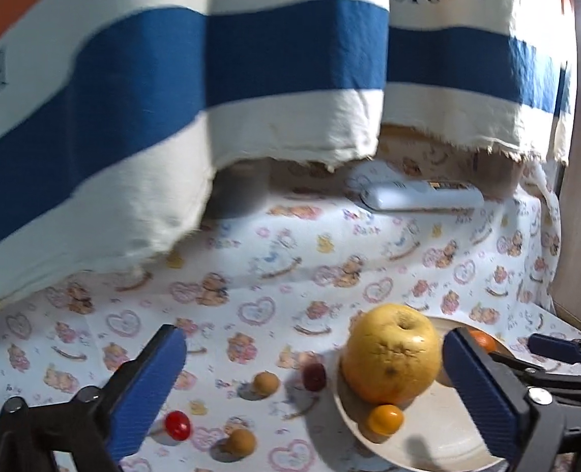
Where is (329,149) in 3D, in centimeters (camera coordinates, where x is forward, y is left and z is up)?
(19.5, -2.5, 5.6)

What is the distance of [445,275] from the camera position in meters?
0.35

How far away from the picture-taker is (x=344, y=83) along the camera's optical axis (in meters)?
0.18

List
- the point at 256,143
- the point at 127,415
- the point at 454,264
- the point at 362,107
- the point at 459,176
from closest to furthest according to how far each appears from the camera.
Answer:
the point at 127,415
the point at 362,107
the point at 256,143
the point at 454,264
the point at 459,176

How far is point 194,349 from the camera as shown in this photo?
0.942 feet

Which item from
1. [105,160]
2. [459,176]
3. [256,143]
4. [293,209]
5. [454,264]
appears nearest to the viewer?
[105,160]

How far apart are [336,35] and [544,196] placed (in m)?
0.41

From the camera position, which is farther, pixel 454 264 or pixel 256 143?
pixel 454 264

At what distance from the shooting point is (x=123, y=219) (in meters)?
0.13

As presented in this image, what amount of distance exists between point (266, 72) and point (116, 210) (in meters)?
0.13

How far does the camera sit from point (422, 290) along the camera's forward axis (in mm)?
348

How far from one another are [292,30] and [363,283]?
0.25 m

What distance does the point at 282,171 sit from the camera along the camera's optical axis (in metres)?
0.36

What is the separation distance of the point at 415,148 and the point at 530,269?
0.27 metres

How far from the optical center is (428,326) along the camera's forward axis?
234mm

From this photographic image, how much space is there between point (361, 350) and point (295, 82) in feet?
0.67

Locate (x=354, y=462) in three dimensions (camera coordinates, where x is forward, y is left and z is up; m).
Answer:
(0.194, -0.047, -0.177)

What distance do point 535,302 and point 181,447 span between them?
54.3 cm

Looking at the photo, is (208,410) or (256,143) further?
(208,410)

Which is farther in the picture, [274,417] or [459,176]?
[459,176]

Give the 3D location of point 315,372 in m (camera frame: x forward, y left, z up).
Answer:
(0.264, -0.022, -0.124)

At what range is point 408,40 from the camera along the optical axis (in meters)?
0.27

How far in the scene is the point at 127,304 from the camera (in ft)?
0.83
